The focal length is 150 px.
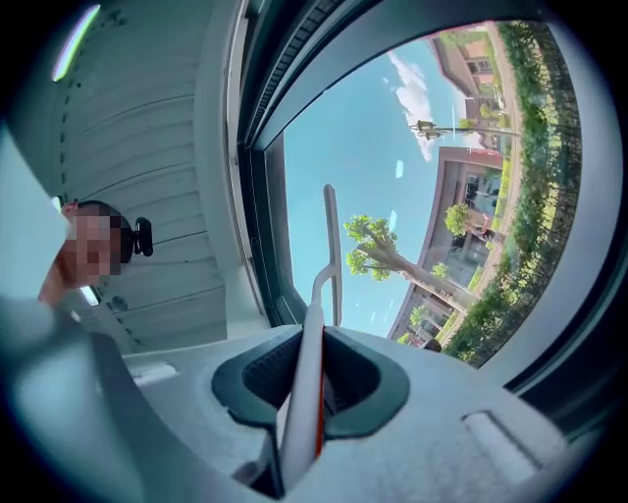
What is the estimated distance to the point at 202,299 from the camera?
60.00 inches

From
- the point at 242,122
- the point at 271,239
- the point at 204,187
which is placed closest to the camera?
the point at 242,122

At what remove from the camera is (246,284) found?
1.02 meters

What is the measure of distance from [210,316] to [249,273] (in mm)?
1649

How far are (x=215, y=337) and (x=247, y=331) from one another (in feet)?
5.17

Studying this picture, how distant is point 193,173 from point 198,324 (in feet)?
6.02

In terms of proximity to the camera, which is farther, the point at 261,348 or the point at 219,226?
the point at 219,226

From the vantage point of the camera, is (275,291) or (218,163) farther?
(218,163)

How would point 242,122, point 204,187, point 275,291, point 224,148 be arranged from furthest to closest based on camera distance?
point 204,187
point 224,148
point 275,291
point 242,122

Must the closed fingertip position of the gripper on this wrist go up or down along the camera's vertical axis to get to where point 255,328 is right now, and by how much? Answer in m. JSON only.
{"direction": "down", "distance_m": 0.327}

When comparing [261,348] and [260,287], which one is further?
[260,287]

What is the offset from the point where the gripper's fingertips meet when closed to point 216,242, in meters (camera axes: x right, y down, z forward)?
(-0.927, -0.165, 1.148)

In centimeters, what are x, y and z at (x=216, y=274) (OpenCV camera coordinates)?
(-113.5, 23.5, 151.9)

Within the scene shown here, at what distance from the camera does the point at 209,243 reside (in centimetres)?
137.0

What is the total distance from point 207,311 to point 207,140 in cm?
187.9

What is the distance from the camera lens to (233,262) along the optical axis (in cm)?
132.3

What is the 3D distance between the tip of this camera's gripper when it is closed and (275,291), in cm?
70.9

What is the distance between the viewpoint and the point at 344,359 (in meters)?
0.08

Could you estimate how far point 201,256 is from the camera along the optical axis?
4.510 feet

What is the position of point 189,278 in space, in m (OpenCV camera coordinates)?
(-1.411, 0.275, 1.374)

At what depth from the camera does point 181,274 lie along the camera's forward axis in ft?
4.29

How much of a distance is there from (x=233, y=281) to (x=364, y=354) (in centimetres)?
121.7

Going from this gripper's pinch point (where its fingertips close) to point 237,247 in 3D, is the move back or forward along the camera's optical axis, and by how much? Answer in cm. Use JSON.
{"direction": "forward", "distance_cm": 114.3}

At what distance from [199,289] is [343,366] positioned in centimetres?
199.1

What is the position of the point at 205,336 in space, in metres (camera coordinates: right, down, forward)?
(-1.514, 1.135, 1.625)

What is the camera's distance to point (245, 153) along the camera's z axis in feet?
1.52

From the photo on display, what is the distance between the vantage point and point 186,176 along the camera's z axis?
1034mm
